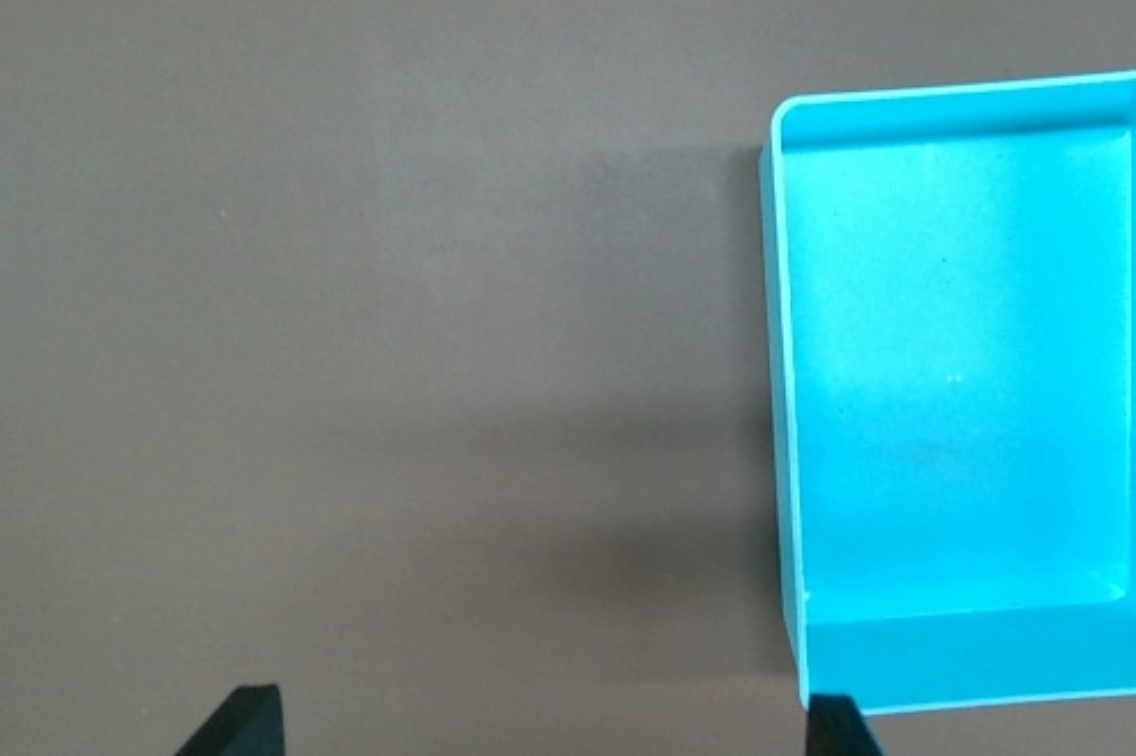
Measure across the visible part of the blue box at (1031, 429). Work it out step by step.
Actual size ≈ 32.3 cm
Opposite edges: (1013, 83), (1045, 696)
Size in the image = sqrt((1045 - 1013)^2 + (696 - 83)^2) = 614 px
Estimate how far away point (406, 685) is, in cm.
57.4
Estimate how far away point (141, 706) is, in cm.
57.8
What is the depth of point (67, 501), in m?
0.560
